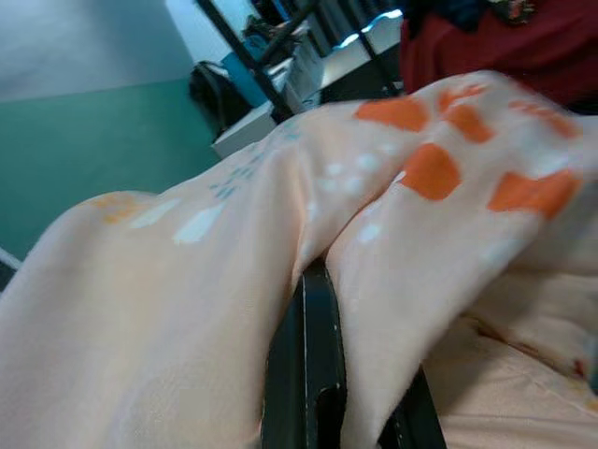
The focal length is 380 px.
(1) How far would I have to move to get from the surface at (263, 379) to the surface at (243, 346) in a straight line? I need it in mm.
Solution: 8 mm
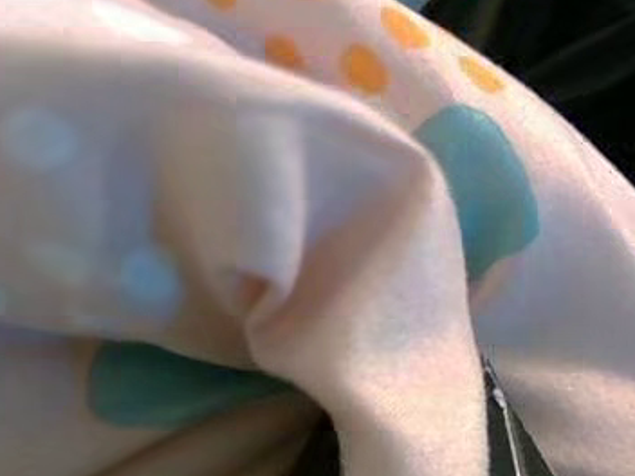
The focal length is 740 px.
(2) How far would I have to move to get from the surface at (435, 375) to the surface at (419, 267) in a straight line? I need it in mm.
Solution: 11 mm
